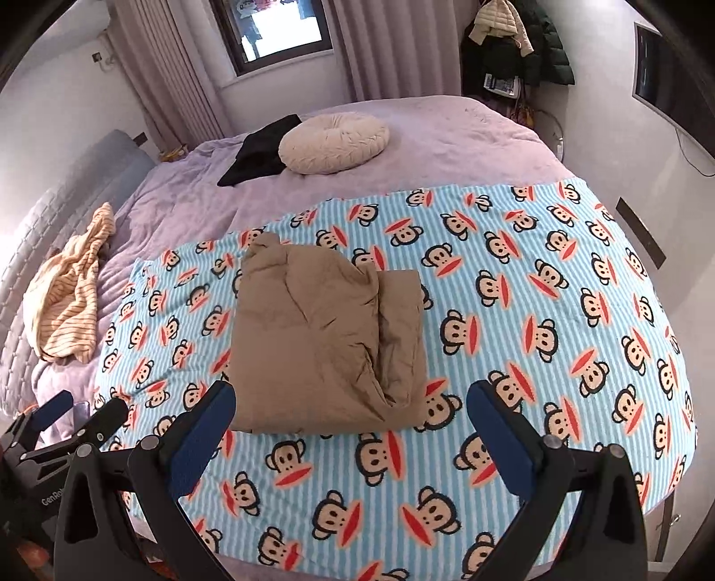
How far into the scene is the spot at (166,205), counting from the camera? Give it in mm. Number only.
907

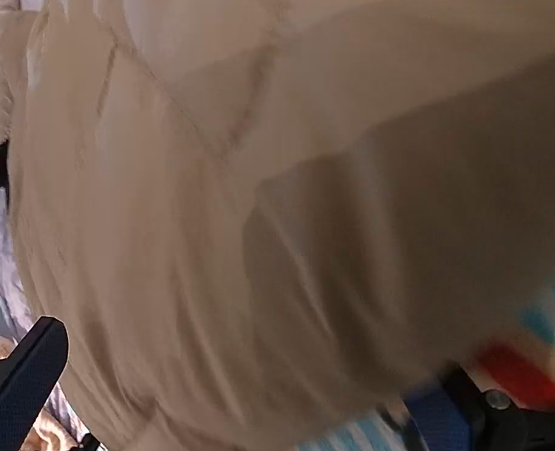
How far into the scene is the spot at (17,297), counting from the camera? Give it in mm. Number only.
1016

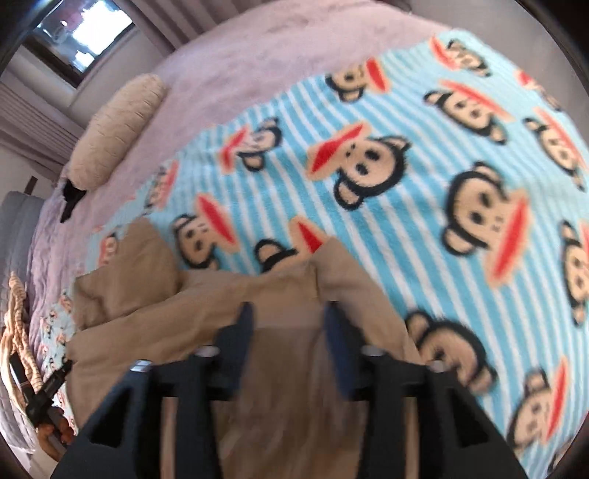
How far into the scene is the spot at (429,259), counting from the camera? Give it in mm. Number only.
121

